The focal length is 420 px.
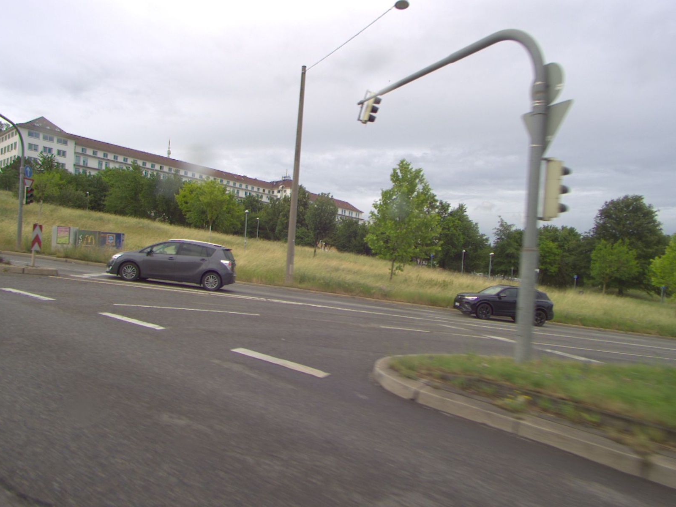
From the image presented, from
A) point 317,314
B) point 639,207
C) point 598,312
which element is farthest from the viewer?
point 639,207

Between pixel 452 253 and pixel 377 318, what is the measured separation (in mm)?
53426

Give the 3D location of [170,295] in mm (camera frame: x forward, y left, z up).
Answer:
(11323, 4655, -1125)

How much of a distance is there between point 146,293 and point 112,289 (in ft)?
3.02

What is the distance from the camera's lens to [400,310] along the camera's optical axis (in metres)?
17.4

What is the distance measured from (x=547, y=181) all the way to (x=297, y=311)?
7190 millimetres

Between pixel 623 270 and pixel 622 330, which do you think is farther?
pixel 623 270

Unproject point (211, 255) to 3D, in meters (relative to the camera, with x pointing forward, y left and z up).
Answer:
(14.58, 4.46, -0.08)

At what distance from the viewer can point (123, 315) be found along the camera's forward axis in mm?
7359

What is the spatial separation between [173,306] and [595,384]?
812 centimetres

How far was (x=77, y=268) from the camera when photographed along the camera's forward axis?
16.9 m

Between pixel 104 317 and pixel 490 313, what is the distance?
16.5 meters

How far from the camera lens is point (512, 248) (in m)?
71.2

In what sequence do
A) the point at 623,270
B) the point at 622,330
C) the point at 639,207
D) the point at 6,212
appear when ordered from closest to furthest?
1. the point at 622,330
2. the point at 6,212
3. the point at 623,270
4. the point at 639,207

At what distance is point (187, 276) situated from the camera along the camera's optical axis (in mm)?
14242

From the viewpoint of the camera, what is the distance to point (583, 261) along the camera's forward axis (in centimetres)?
6529

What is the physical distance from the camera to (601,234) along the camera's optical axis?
66.0 metres

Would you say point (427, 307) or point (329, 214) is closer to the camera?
point (427, 307)

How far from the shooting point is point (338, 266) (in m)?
28.9

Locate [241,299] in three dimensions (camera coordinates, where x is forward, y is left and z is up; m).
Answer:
(12.70, 2.98, -1.37)

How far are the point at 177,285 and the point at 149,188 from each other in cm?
5910

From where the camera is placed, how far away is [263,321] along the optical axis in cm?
873

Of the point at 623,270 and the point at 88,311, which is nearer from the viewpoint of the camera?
the point at 88,311
